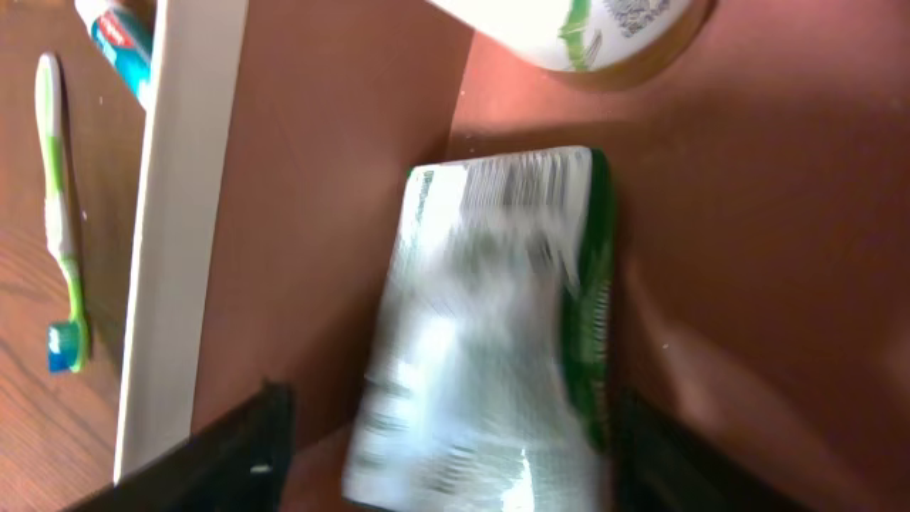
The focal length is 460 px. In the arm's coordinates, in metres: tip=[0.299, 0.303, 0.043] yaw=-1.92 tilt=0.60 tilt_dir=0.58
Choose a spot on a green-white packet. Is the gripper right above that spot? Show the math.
Green-white packet: at (509, 407)
Where the gripper would land: (485, 395)
Offset right in the image ~ 0.006 m
Offset up in the image ~ -0.001 m
Image right, in the arm's axes = (cos(yaw), sin(yaw)) = (cos(-1.92), sin(-1.92)) = (-0.342, -0.940)
Image up, in the arm's axes = (-sin(yaw), cos(yaw)) = (0.940, -0.342)
Move = offset right * image right + offset up * image up = 0.006 * (-0.342, -0.940) + (-0.001) * (0.940, -0.342) = (-0.003, -0.005) m
Goal = tip + move = (0.299, 0.303) + (-0.003, -0.005) = (0.296, 0.298) m
Distance to move = sqrt((-0.003)**2 + (-0.005)**2) = 0.006 m
Lined up (within 0.02 m)? 0.006 < 0.02, so yes
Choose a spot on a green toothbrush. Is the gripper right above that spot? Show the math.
Green toothbrush: at (67, 333)
Where the gripper would land: (485, 395)
Offset right in the image ~ -0.276 m
Offset up in the image ~ -0.026 m (as if seen from straight overhead; perspective puts the point's pixel above the landing spot)
Image right, in the arm's axes = (cos(yaw), sin(yaw)) = (cos(-1.92), sin(-1.92)) = (-0.342, -0.940)
Image up, in the arm's axes = (-sin(yaw), cos(yaw)) = (0.940, -0.342)
Move = offset right * image right + offset up * image up = -0.276 * (-0.342, -0.940) + (-0.026) * (0.940, -0.342) = (0.070, 0.268) m
Goal = tip + move = (0.299, 0.303) + (0.070, 0.268) = (0.369, 0.571) m
Distance to move = sqrt(0.070**2 + 0.268**2) = 0.277 m
Lined up (within 0.02 m)? 0.277 >= 0.02, so no
